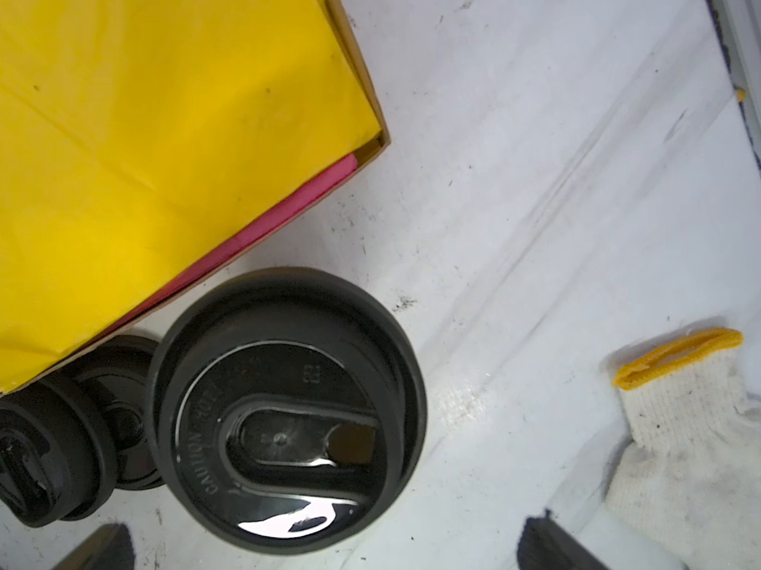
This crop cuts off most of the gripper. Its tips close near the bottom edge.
planar TCP move to the lidded cup at pixel (287, 413) (centimetres; positive means right and down) = [-1.1, -0.9]
the spare lids at pixel (59, 453) L/R of the gripper = left
remaining TCP advance to the spare lids at pixel (59, 453) (centimetres) = 9.4
